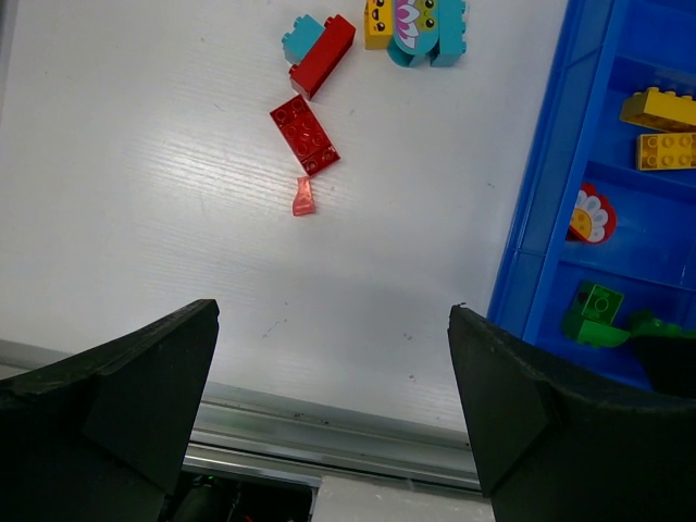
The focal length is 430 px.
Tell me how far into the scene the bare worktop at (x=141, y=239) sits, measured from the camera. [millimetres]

Roughly 379 mm.

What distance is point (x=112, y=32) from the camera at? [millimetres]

Roughly 357 mm.

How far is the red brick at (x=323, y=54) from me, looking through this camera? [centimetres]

Roughly 34.1 cm.

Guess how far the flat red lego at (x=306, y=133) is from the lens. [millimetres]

Roughly 358 mm.

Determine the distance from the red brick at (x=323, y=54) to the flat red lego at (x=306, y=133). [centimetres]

Roughly 6.3 cm.

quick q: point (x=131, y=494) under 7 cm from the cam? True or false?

False.

